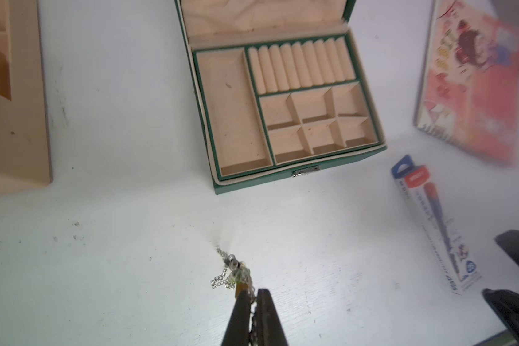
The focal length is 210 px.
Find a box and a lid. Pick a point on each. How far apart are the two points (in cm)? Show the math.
Box: pixel (288, 114), depth: about 27.1 cm
Lid: pixel (212, 17), depth: about 24.4 cm
Difference in the image plane: about 13.6 cm
Depth difference = 27.1 - 24.4 = 2.7 cm
Straight-line distance = sqrt(difference in the image plane^2 + depth difference^2) = sqrt(13.6^2 + 2.7^2) = 13.9 cm
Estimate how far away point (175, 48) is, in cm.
31.1
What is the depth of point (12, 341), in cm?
23.1
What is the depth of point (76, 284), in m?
0.248
